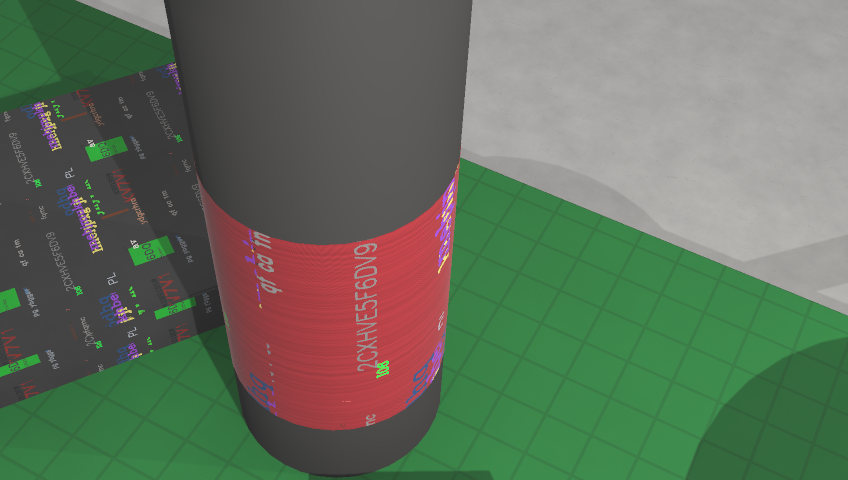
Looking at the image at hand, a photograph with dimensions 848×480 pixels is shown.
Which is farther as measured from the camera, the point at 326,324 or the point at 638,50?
the point at 638,50

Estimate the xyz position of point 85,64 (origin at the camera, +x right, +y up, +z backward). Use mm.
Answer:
(-185, 96, -614)

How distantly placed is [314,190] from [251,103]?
3.5 cm

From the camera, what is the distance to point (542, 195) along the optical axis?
1.853ft

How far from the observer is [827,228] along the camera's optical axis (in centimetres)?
175.1

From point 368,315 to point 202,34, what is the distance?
12.3 centimetres

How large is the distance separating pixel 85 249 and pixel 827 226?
1478 millimetres

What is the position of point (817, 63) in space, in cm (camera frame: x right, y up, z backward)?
(69.6, 31.2, -198.9)

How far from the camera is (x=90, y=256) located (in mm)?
496

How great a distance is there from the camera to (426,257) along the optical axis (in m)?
0.373

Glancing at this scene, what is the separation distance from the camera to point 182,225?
50.8 centimetres

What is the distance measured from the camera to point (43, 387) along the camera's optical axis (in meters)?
0.483

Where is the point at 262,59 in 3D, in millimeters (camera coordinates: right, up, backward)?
(-41, 46, -287)

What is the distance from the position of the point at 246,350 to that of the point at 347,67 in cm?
15.8

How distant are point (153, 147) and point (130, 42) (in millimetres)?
115

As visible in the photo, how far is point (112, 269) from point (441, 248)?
180mm

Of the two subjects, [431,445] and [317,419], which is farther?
[431,445]

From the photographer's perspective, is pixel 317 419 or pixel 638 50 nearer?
pixel 317 419

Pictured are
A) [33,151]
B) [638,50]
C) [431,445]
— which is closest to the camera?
[431,445]

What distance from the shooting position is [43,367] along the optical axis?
1.552 feet

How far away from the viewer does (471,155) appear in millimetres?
1824

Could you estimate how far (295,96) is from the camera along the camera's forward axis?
0.968 ft

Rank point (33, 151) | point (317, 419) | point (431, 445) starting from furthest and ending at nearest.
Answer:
1. point (33, 151)
2. point (431, 445)
3. point (317, 419)
